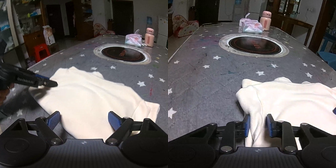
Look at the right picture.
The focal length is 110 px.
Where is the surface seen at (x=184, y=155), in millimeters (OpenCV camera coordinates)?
(-40, 39, 44)

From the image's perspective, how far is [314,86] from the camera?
235 millimetres

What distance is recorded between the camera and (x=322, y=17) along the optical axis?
66.47 inches

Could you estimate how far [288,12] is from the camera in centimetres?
267.9

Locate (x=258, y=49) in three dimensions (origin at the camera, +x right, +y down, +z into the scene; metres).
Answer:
(0.024, -0.141, 0.432)

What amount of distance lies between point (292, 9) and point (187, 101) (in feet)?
11.846

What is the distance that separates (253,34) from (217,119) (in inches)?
22.32

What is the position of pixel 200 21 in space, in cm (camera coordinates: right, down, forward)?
(-208.6, -252.0, 349.0)

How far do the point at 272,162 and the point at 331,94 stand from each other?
0.862ft

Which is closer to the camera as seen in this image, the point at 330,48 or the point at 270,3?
the point at 330,48

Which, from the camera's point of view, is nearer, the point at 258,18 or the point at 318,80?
the point at 318,80

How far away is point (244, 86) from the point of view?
21.7 centimetres

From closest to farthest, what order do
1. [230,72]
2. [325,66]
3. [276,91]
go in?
[276,91] < [230,72] < [325,66]

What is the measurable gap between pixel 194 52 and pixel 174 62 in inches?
3.25

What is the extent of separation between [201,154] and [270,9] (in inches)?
193.36

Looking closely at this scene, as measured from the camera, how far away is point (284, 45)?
1.688 ft

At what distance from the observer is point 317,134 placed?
68 millimetres

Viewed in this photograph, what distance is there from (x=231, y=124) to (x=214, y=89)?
0.455 feet

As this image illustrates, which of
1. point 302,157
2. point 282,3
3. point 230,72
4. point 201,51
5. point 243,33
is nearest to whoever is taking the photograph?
point 302,157

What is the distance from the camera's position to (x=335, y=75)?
0.367 meters

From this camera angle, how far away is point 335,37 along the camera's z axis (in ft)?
7.912

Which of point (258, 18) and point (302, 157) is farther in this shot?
point (258, 18)

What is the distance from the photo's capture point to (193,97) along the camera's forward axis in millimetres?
196
